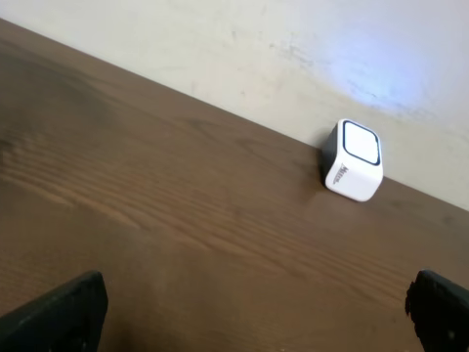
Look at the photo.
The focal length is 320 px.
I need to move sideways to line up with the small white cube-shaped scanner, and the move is 15.2 cm right.
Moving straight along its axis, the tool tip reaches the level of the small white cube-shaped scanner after 39.0 cm.
